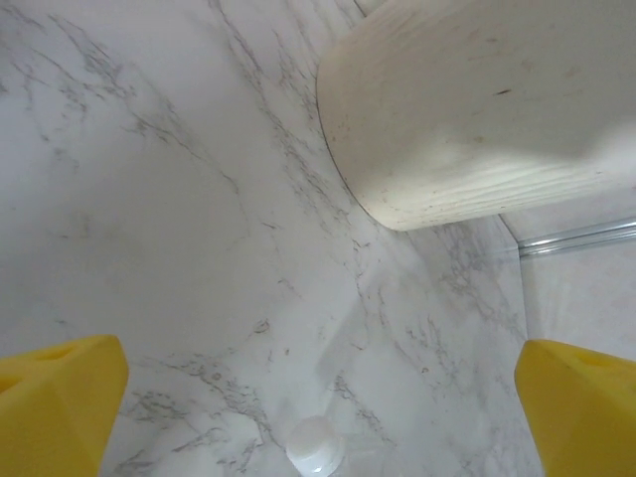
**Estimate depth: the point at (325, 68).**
It's 36.5 centimetres away.

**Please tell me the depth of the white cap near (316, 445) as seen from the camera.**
The depth is 21.0 centimetres.

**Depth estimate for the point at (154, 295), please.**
Roughly 20.1 centimetres.

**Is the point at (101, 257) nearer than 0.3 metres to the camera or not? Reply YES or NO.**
YES

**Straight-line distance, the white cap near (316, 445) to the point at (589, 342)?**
About 72.5 centimetres apart.

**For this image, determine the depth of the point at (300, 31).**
Approximately 36.9 centimetres.

